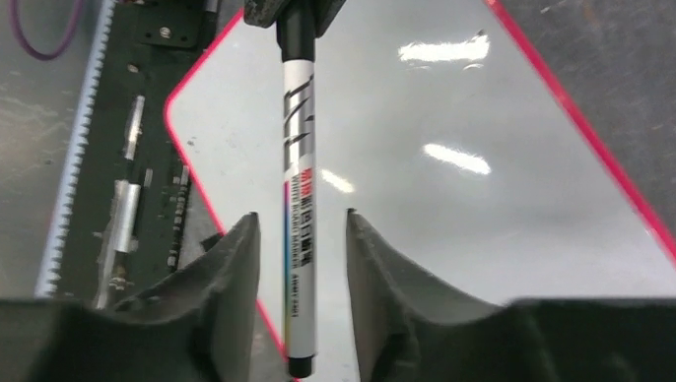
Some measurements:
estimated 3D distance, pixel (42, 79) to pixel (440, 155) - 430 mm
proximity winner pixel (283, 365) vs pixel (440, 155) - Pixel (440, 155)
pixel (143, 369) distance to camera - 50 mm
pixel (191, 330) depth (from camera) - 60 mm
depth of pixel (287, 133) - 130 mm
